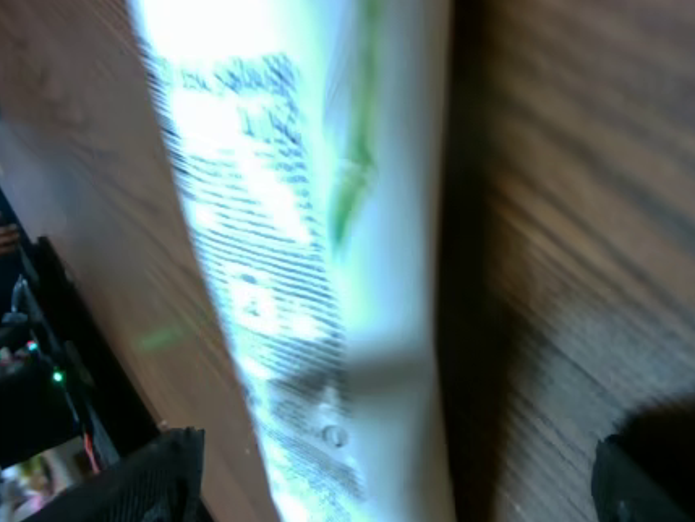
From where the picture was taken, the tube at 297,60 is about 7.4 cm away.
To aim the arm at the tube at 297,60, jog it 1.4 cm to the left and 6.7 cm up.
